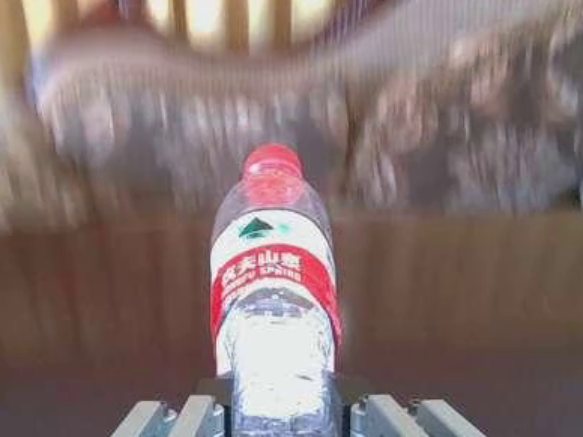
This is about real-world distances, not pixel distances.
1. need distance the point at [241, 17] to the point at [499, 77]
approx. 3.3 feet
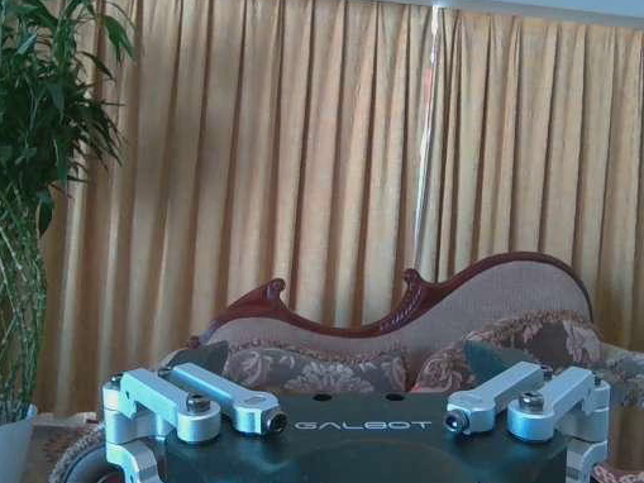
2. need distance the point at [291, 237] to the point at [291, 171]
approx. 1.1 feet
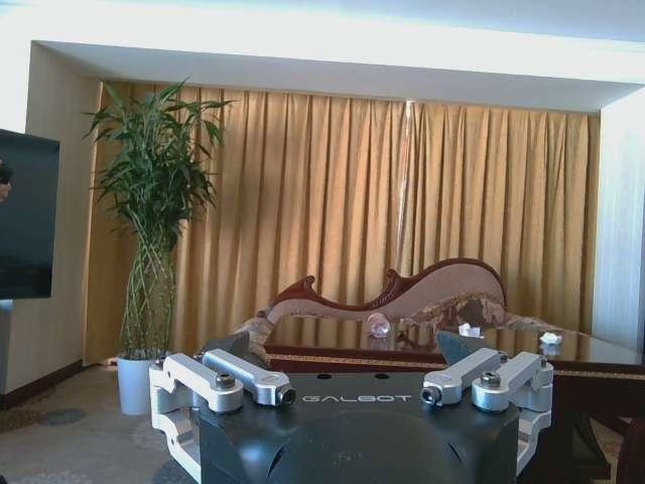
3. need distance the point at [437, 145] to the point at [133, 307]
approx. 8.6 feet
